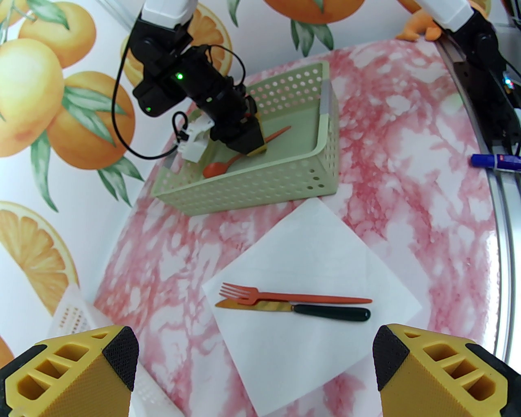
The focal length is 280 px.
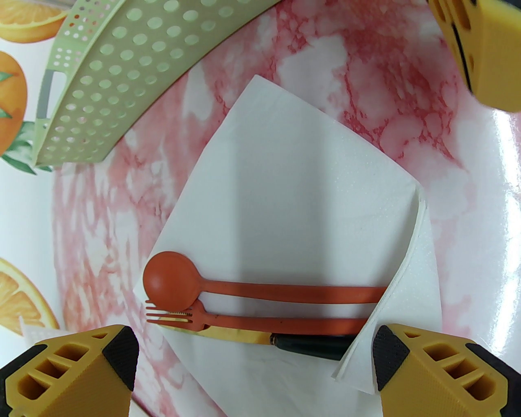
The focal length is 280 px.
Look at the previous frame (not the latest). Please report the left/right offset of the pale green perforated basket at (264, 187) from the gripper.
30 mm right.
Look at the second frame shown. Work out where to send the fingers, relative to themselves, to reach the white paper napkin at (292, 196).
27 mm right, 27 mm up and 61 mm forward.
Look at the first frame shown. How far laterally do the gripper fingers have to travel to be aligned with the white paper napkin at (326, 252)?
93 mm right.
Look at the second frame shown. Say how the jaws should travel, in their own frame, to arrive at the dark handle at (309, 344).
33 mm right, 31 mm down and 15 mm forward.
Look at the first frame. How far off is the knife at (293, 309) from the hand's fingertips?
199 mm.
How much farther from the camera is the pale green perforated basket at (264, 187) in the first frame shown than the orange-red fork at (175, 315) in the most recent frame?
172 mm.
